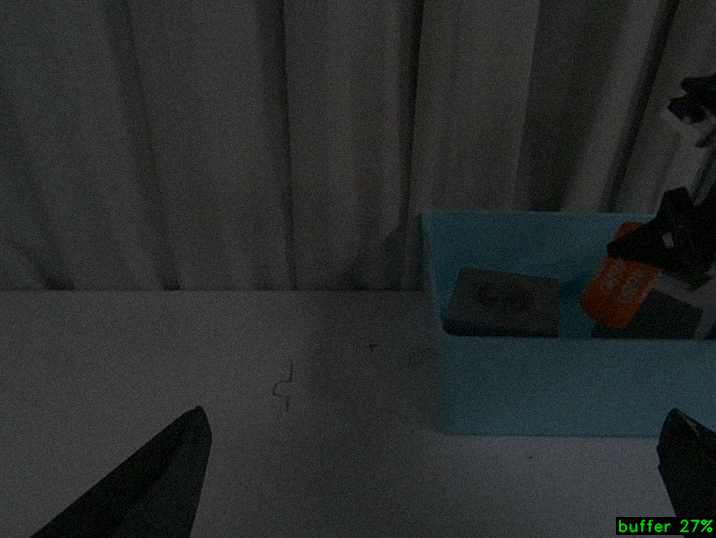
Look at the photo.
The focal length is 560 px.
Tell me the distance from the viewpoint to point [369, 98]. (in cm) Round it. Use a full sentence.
The z-distance from the camera to point [369, 98] is 53cm.

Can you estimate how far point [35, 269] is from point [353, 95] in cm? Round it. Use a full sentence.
The segment joining point [353, 95] and point [35, 269] has a length of 41cm.

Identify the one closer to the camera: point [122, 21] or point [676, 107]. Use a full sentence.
In the depth comparison of point [122, 21] and point [676, 107], the closer one is point [676, 107].

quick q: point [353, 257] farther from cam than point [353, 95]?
yes

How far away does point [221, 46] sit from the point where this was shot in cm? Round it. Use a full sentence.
In this image, the depth of point [221, 46] is roughly 50cm.

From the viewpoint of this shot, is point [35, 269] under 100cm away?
yes

